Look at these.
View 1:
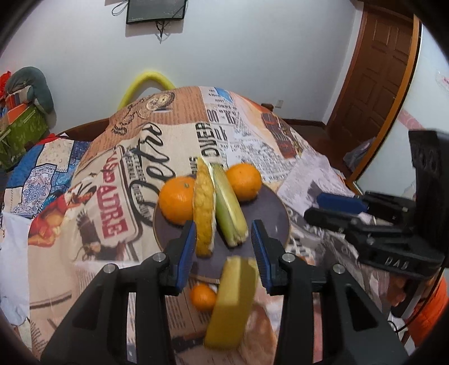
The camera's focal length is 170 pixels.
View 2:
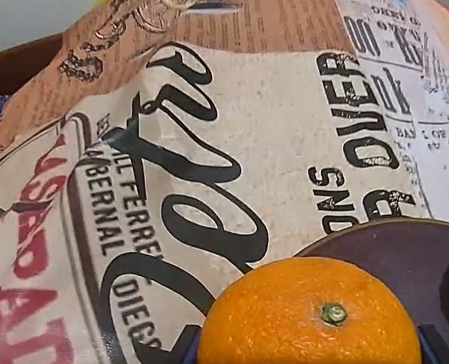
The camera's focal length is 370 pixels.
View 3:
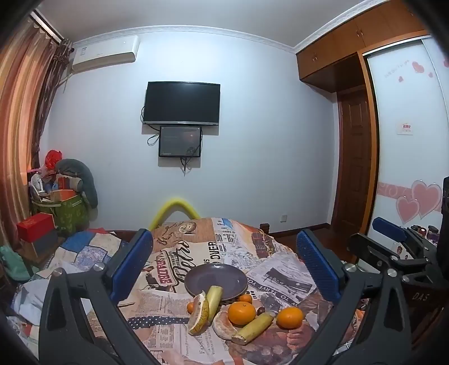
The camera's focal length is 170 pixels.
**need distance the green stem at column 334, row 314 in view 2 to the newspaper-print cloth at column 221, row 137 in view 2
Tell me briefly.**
~17.3 cm

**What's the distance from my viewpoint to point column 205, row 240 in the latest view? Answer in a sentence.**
It's about 76.2 cm away.

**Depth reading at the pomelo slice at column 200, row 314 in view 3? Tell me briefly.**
Around 28.8 cm.

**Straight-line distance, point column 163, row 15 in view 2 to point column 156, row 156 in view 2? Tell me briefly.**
About 20.4 cm apart.

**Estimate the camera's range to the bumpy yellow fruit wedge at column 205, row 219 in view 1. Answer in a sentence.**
I'd say 16.9 cm.

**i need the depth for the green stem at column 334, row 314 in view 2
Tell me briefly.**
About 8.3 cm from the camera.

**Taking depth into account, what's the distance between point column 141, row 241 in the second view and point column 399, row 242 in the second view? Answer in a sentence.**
They're about 12.8 cm apart.

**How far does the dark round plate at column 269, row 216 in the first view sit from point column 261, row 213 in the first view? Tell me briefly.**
approx 1.4 cm

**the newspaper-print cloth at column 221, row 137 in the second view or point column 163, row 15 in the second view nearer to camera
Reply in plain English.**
The newspaper-print cloth at column 221, row 137 in the second view.

